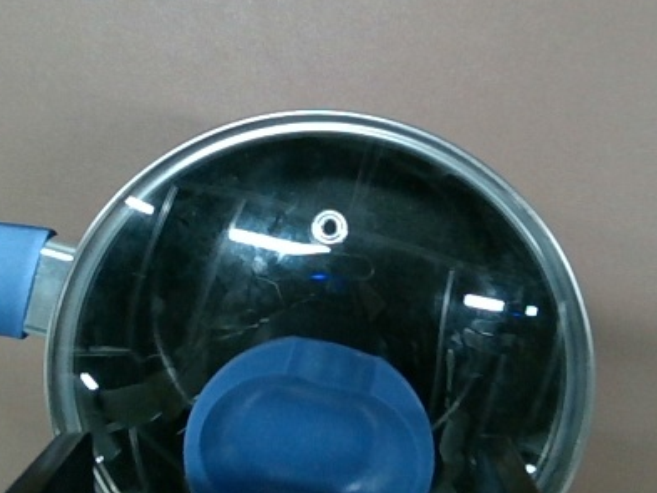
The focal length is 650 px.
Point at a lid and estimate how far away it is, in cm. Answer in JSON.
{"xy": [343, 233], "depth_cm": 19.5}
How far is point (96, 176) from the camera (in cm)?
28.3
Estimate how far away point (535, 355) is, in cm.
20.5
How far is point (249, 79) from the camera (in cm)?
27.8
